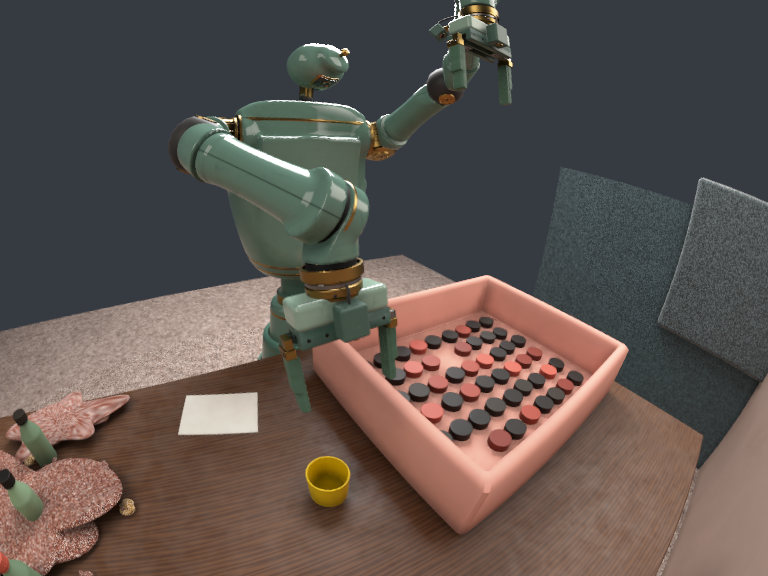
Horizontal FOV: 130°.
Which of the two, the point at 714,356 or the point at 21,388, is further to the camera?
the point at 21,388

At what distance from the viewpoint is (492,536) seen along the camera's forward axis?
1.388 ft

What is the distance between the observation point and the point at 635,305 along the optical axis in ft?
4.905

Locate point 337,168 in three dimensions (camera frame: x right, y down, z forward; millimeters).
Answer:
(-122, -314, 845)

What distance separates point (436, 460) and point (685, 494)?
0.608 m

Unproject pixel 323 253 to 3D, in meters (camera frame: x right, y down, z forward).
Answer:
(-0.060, -0.034, 0.329)

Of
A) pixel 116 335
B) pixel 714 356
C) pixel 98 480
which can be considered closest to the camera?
pixel 98 480

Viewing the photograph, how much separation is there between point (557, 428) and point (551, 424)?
0.014 meters

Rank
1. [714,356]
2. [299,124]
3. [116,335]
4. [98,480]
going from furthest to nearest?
[116,335] → [714,356] → [299,124] → [98,480]

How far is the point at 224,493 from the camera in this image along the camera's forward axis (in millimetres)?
453

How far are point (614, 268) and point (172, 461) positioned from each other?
6.706 feet

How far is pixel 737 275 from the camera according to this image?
956 millimetres

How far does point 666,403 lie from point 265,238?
211.6 cm

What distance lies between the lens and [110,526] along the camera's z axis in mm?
322

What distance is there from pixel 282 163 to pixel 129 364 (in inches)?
83.54

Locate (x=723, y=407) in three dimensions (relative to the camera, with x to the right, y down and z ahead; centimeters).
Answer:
(179.4, 63.2, 105.2)

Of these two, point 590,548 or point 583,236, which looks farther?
point 583,236

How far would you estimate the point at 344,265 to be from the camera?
0.338 m

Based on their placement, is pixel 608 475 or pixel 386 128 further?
pixel 386 128

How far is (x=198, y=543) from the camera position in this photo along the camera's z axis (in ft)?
1.168

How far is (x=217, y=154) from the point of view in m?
0.350

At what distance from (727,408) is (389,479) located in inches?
74.47

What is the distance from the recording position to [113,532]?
1.034 feet
